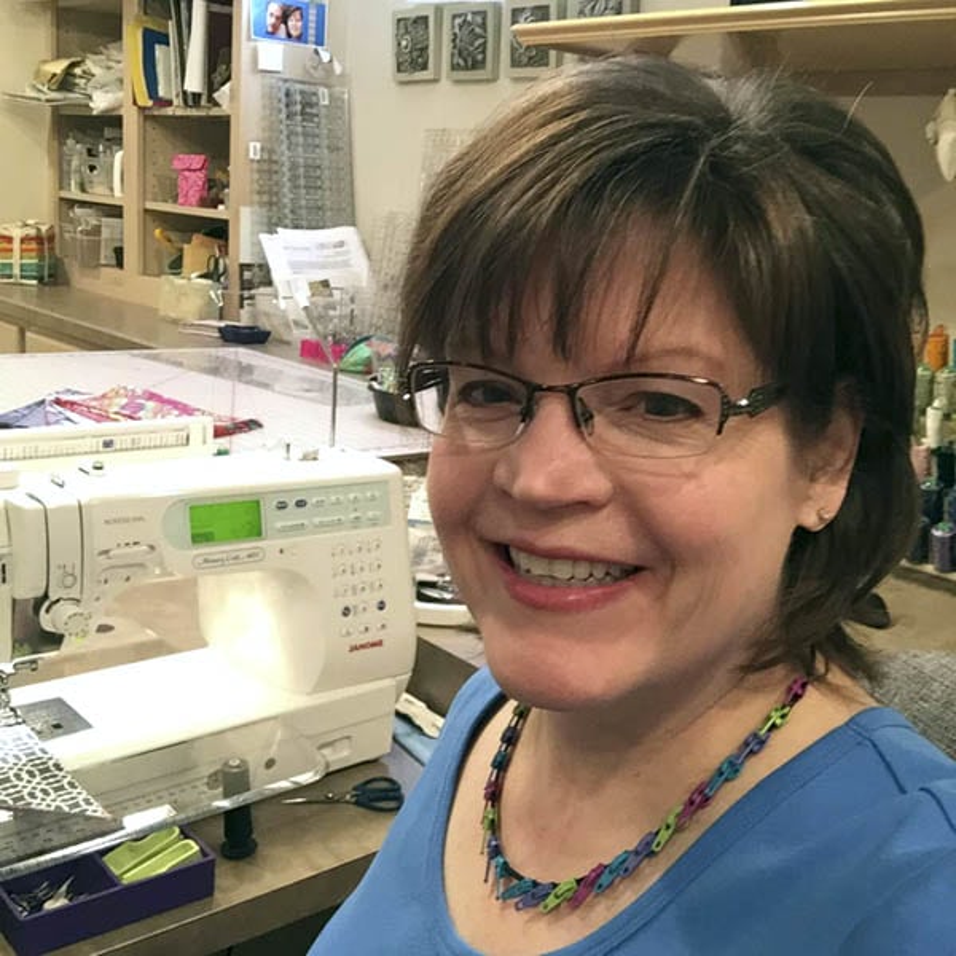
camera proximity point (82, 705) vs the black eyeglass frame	black eyeglass frame
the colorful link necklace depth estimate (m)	0.724
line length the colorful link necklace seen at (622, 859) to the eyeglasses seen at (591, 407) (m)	0.175
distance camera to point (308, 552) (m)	1.082
